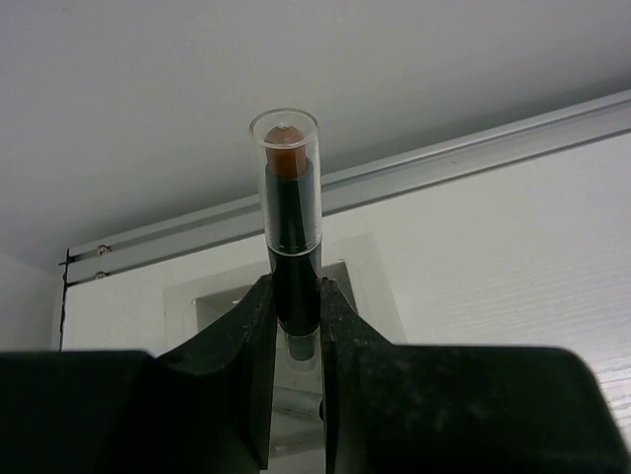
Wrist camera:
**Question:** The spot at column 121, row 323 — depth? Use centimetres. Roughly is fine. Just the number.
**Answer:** 33

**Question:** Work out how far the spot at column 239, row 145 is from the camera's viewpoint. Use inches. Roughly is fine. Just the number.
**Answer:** 14

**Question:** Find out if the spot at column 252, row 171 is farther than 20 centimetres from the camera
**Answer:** Yes

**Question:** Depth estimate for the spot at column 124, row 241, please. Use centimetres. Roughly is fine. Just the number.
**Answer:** 39

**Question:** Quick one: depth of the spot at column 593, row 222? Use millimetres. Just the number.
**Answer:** 293

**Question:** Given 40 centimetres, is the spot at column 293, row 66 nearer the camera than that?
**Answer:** Yes

